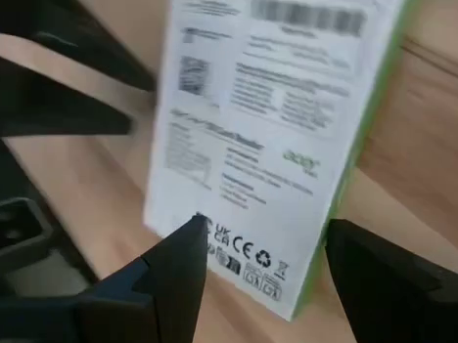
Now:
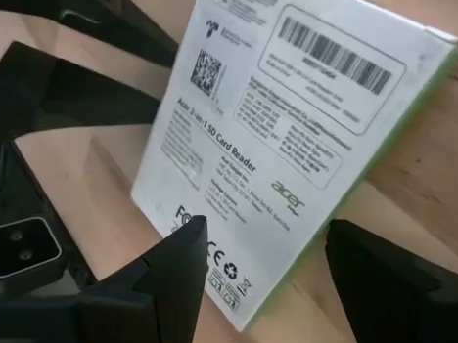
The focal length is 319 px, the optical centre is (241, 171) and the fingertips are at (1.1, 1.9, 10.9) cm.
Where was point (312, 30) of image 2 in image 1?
[281, 2]
